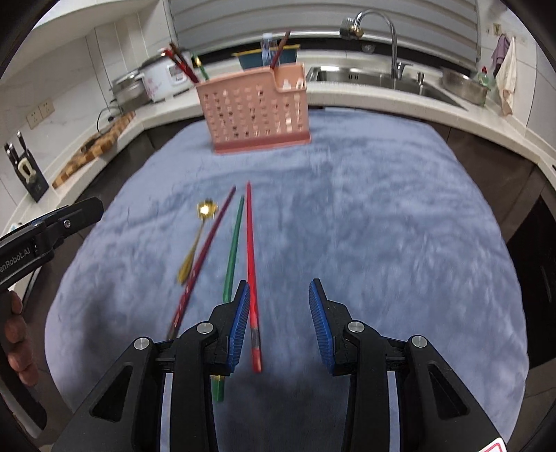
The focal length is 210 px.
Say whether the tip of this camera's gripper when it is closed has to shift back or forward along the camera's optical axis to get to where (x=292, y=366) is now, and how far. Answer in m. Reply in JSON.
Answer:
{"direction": "forward", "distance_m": 0.020}

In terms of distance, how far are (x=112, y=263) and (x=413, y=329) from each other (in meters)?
0.365

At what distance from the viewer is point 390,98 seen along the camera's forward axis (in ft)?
1.369

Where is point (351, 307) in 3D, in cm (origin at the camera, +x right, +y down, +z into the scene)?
(6.3, 6.4, 17.3)

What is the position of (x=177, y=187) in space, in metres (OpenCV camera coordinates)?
(-0.170, -0.077, 0.326)

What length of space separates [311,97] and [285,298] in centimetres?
50.1

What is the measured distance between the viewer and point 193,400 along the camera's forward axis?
45mm

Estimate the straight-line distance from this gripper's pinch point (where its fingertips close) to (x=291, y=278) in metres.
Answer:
0.072

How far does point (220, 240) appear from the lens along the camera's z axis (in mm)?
241

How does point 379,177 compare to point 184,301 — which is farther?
point 379,177

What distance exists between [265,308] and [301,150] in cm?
26.6

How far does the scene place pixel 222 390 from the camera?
0.454 ft

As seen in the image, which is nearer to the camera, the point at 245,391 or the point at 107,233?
the point at 245,391

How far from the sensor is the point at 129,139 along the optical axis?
0.549m

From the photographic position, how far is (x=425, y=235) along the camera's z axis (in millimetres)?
203

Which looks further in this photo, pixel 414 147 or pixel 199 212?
pixel 414 147

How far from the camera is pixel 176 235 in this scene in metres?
0.257

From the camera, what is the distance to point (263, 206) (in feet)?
0.876

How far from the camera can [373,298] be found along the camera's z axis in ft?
0.568

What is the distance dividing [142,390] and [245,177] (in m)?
0.299

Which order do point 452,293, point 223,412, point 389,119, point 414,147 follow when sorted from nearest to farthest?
1. point 223,412
2. point 452,293
3. point 414,147
4. point 389,119

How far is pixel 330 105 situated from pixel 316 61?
0.587 m

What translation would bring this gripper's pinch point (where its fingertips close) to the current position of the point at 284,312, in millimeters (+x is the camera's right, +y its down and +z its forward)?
(3, 33, 51)

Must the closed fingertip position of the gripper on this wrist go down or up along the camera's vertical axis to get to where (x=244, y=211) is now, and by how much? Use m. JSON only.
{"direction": "up", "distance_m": 0.063}

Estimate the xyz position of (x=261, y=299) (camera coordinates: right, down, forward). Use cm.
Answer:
(-1.7, 6.1, 19.1)

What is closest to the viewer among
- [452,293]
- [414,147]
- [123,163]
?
[452,293]

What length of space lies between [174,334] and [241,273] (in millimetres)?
92
